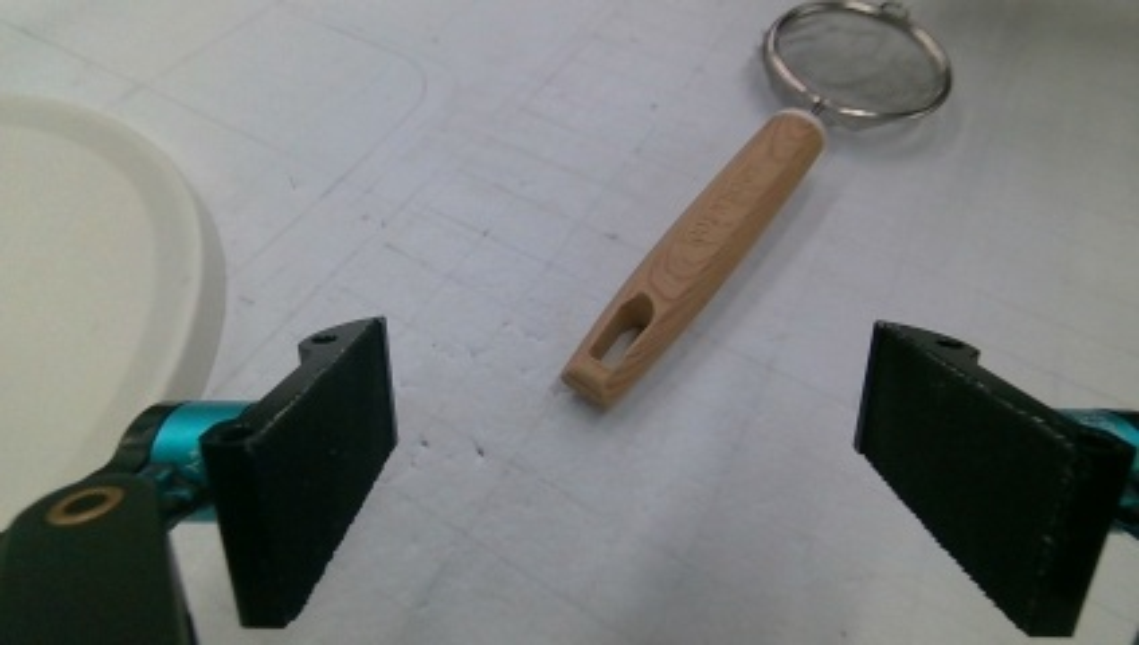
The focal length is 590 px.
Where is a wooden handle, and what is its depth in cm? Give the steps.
Location: (686, 267)
Edge pixels: (666, 231), (724, 278)
Span in pixels = √((724 − 666)² + (278 − 231)²) = 75 px
Physical span ≈ 2.1 cm
Depth = focal length × physical span / span in pixels = 590 × 2.1 / 75 = 16.5 cm
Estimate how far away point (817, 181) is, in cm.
20.4
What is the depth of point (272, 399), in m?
0.07
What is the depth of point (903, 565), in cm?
13.5
